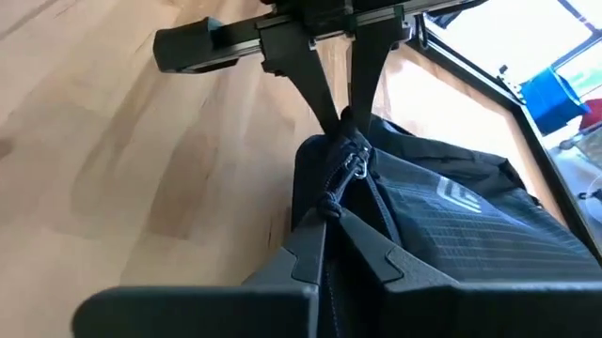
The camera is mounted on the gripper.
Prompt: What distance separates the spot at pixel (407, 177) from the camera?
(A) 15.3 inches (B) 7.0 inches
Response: (B)

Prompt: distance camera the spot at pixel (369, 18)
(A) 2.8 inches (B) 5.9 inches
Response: (B)

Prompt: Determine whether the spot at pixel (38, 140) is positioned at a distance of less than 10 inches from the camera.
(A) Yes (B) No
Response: (A)

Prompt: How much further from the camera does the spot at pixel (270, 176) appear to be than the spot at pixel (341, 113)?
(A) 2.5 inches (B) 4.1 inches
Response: (A)

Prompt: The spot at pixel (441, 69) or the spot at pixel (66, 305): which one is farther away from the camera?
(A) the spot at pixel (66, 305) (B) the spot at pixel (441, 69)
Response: (B)

